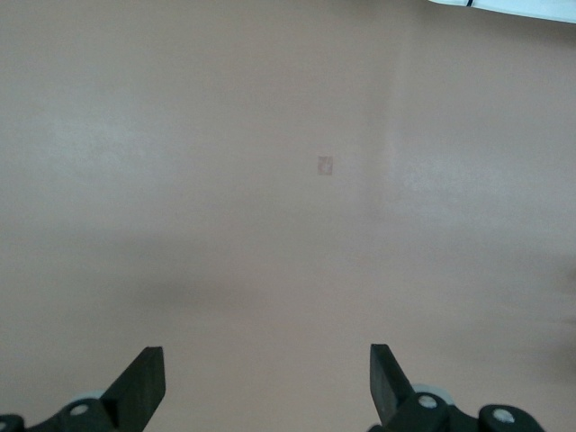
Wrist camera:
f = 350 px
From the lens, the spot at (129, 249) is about 56.2 centimetres away.
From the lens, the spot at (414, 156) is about 55.4 centimetres away.
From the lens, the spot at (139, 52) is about 55.0 centimetres away.
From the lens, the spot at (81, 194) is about 55.9 centimetres away.
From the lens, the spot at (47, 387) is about 56.8 centimetres away.
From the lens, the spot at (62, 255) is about 56.2 centimetres away.
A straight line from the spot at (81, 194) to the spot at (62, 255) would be 10.3 centimetres long.
